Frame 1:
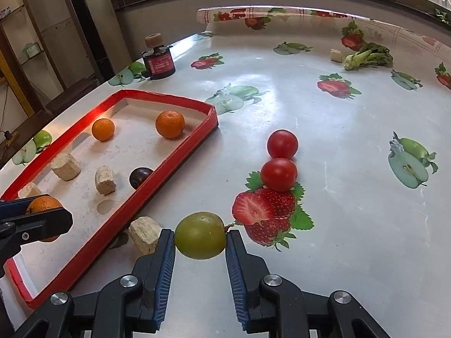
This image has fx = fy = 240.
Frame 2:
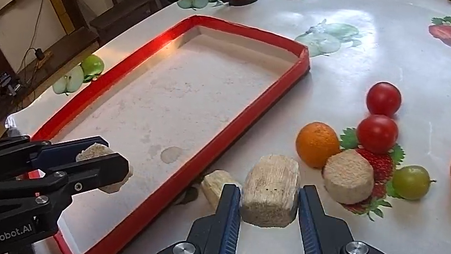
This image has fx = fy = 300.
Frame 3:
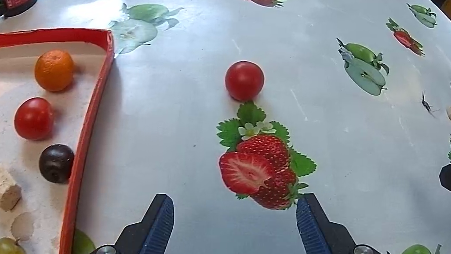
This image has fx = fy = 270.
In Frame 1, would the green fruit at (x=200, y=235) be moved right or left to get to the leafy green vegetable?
Right.
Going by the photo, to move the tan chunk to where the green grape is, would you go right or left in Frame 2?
Right.
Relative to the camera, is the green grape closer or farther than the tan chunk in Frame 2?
Farther.
